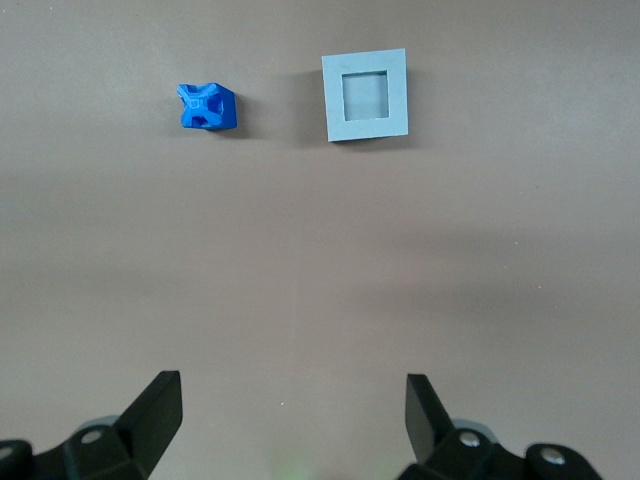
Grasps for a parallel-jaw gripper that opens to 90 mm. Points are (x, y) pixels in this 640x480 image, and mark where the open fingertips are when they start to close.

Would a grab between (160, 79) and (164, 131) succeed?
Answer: No

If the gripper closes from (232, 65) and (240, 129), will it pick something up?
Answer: No

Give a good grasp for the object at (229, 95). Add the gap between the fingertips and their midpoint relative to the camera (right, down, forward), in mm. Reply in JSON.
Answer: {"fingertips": [[203, 71], [206, 141]], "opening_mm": 78, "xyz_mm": [-139, -156, 449]}

